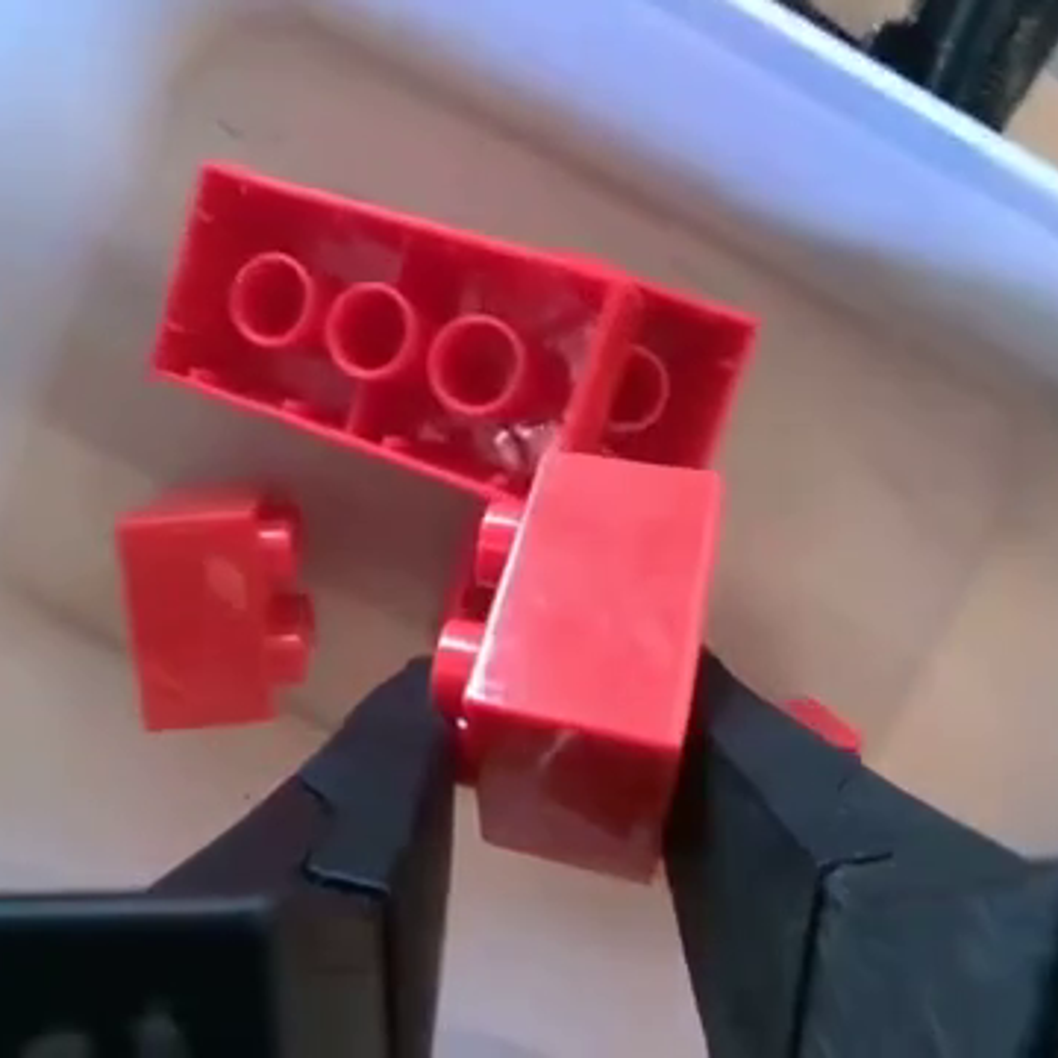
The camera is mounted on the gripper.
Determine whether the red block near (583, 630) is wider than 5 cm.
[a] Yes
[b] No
b
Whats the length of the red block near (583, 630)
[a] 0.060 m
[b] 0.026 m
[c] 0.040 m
c
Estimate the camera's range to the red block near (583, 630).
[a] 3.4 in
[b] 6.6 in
a
